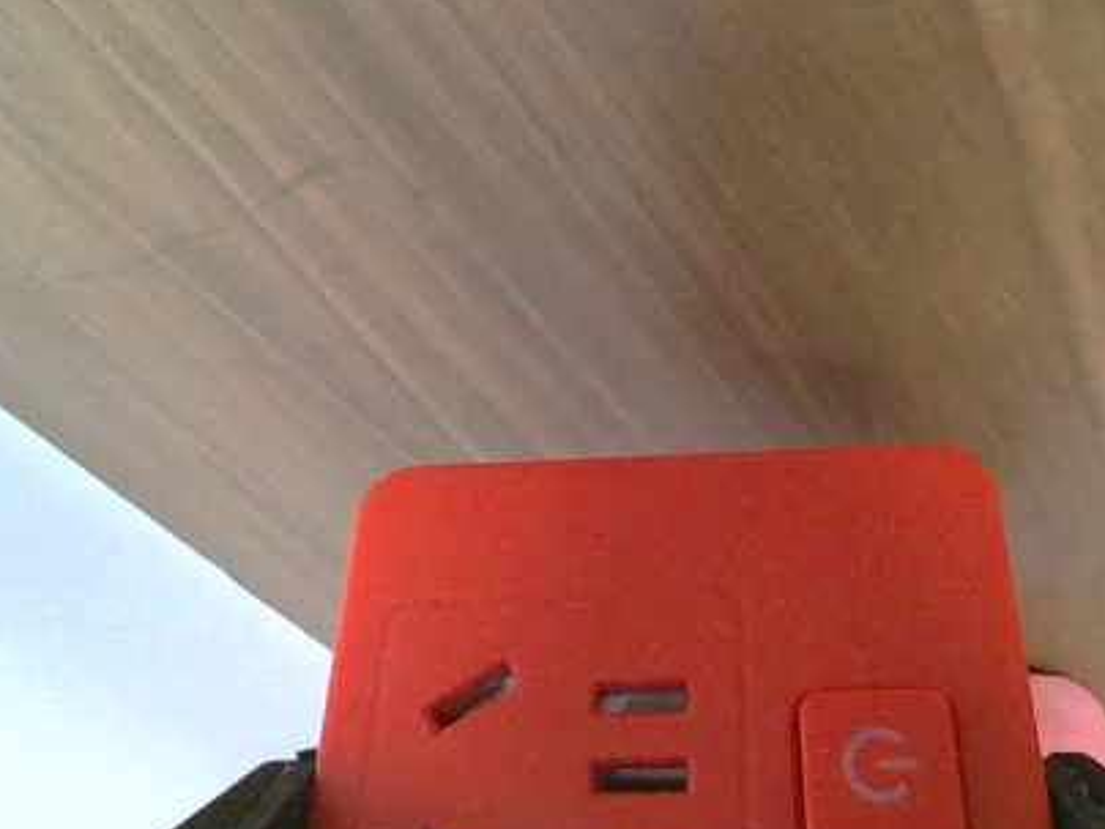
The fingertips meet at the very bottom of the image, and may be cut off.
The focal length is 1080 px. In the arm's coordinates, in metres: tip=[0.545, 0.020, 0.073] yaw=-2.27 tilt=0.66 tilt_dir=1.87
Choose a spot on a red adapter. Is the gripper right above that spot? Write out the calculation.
Red adapter: at (679, 805)
Spot straight below the gripper: (858, 362)
Error right in the picture ≈ 0.001 m
Error up in the picture ≈ 0.014 m (as if seen from straight overhead; perspective puts the point's pixel below the landing spot)
Picture right, in the arm's axes = (cos(yaw), sin(yaw)) = (cos(-2.27), sin(-2.27)) = (-0.644, -0.765)
Picture up, in the arm's axes = (-sin(yaw), cos(yaw)) = (0.765, -0.644)
Move = error right × picture right + error up × picture up = 0.001 × (-0.644, -0.765) + 0.014 × (0.765, -0.644) = (0.010, -0.010) m
Goal = tip + move = (0.545, 0.020) + (0.010, -0.010) = (0.555, 0.010) m
Length of the move = √(0.010² + (-0.010)²) = 0.014 m
Lined up (within 0.02 m)? 0.014 < 0.02, so yes
